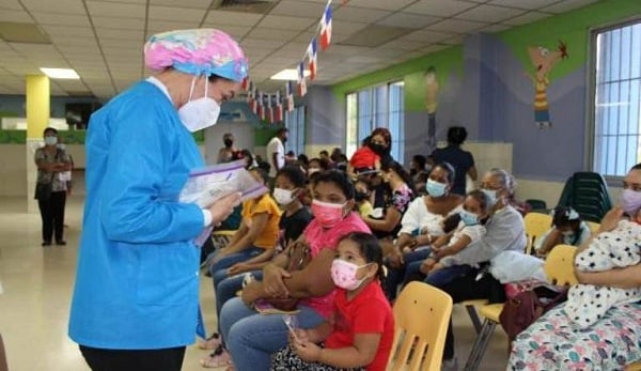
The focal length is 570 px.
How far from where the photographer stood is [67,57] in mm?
8500

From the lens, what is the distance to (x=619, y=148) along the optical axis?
5.36 meters

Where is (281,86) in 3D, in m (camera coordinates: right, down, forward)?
(-0.80, -2.04, 11.61)

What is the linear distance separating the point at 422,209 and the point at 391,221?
264 mm

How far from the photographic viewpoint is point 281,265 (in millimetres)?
2627

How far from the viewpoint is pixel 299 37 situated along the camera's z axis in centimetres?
689

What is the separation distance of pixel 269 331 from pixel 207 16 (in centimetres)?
444

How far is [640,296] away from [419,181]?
3.39m

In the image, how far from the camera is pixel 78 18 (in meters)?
5.98

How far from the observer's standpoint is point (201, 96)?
4.62ft

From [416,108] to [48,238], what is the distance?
17.6ft

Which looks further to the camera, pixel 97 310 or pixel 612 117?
pixel 612 117

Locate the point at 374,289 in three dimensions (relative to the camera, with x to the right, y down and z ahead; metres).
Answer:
(0.18, 0.35, 1.91)

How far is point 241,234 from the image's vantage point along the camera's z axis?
3.76m

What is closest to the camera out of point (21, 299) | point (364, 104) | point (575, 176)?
point (21, 299)

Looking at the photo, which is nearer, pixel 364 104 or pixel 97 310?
pixel 97 310

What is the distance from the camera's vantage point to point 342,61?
29.0ft

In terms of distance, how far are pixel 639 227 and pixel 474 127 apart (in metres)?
4.69

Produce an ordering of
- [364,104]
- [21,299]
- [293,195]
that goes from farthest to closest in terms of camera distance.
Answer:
1. [364,104]
2. [21,299]
3. [293,195]

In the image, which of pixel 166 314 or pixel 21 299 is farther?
pixel 21 299

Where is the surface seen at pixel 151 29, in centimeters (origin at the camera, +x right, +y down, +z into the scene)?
(-191, -176, 639)

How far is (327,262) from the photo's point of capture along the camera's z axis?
2148 mm

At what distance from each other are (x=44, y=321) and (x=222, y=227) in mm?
1679
